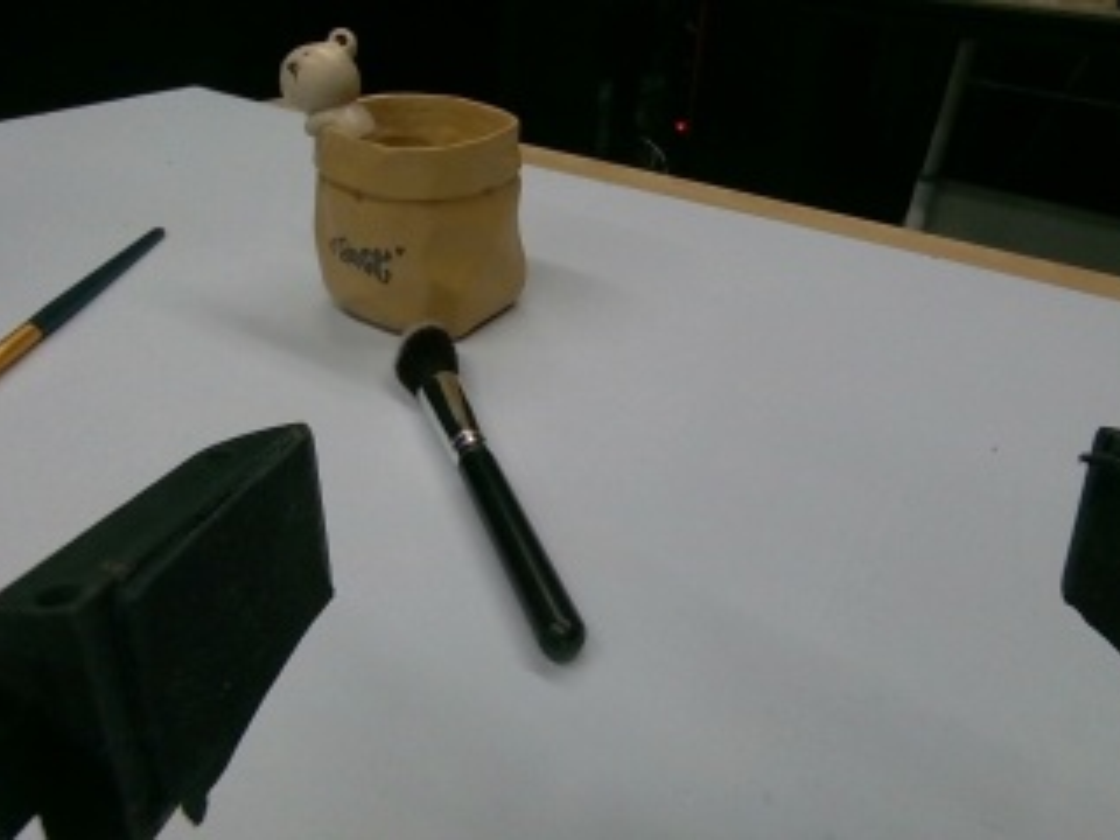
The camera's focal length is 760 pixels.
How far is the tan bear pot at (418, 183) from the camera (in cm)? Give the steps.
Actual span ≈ 7.6 cm
Edges: (316, 215), (516, 215)
Span in the image = 516 - 316 = 200 px
Distance from the camera = focal length × actual span / span in the image = 760 × 7.6 / 200 = 28.9 cm
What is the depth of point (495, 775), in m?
0.156
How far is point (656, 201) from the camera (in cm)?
45.4
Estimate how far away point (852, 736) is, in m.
0.166
